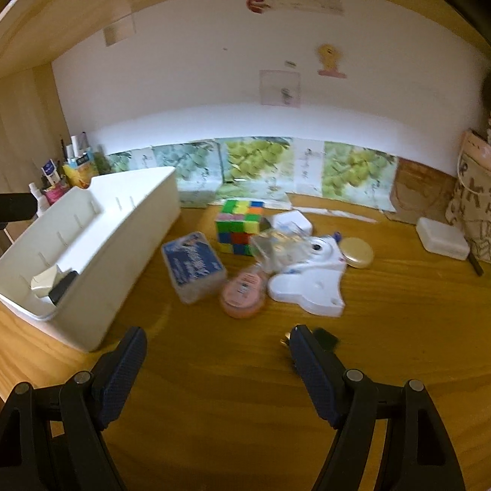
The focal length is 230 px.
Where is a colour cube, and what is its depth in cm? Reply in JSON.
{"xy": [241, 219], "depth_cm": 27.8}
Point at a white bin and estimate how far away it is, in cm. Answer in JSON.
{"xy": [103, 230], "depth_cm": 41.1}
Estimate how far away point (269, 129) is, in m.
0.374
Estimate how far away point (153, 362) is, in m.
0.217
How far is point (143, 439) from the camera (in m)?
0.160
